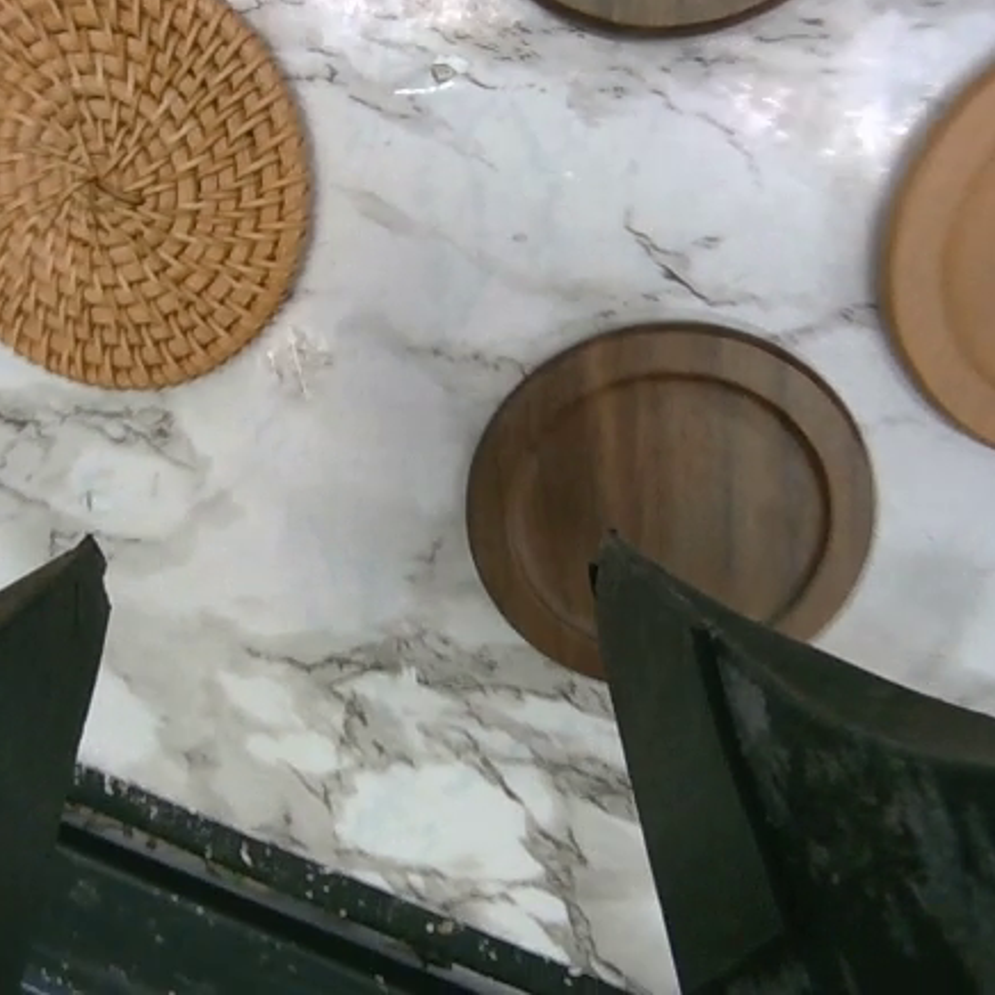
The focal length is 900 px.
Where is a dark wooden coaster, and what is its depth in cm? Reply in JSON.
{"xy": [690, 441], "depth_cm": 19.7}
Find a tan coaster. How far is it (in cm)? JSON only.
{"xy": [112, 151], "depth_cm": 20.1}
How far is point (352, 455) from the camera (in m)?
0.220
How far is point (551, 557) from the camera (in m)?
0.213
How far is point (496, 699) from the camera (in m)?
0.234
